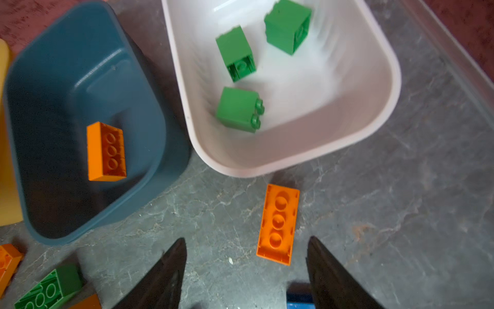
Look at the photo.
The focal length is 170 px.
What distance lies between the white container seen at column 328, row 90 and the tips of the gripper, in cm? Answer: roughly 17.5 centimetres
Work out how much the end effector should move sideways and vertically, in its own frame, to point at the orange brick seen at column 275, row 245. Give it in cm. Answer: Go 3.2 centimetres to the right and 6.4 centimetres down.
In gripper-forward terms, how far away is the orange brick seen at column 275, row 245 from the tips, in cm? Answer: 4.8 centimetres from the fingertips.
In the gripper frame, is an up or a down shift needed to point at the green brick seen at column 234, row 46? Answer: For pointing at the green brick seen at column 234, row 46, the required vertical shift in the gripper's own frame is up.
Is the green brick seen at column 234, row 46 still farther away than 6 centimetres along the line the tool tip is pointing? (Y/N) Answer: Y.
